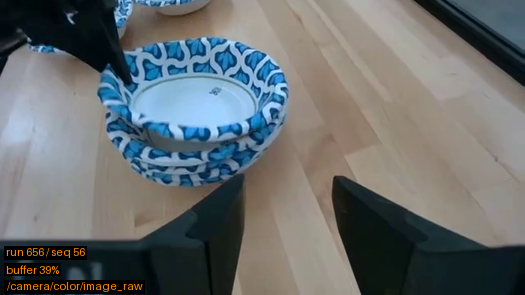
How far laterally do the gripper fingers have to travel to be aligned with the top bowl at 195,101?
left: 9.0 centimeters
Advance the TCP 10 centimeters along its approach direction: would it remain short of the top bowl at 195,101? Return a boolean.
true
